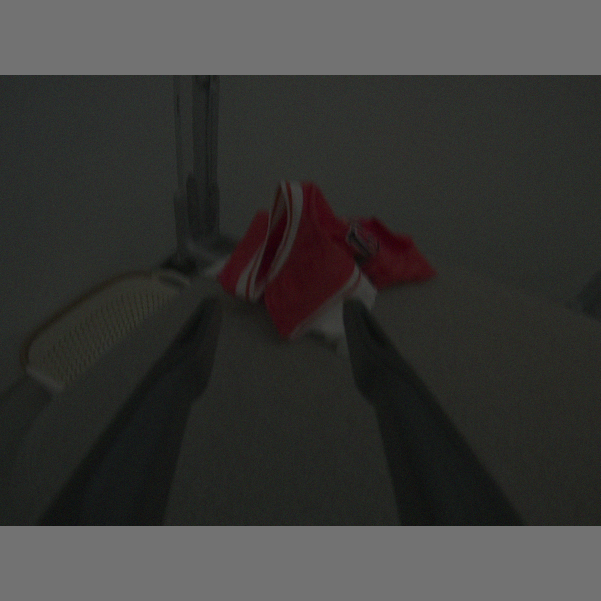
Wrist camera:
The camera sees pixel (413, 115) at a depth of 589 mm.
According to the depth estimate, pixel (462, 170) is 620 mm from the camera.
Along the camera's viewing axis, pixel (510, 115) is 554 mm out.
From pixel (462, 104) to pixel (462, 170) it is 119 mm.
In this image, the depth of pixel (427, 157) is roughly 621 mm.
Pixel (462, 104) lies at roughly 562 mm from the camera.
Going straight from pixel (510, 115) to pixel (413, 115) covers 165 mm.
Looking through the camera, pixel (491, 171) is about 608 mm away.
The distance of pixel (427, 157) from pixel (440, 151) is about 24 mm.
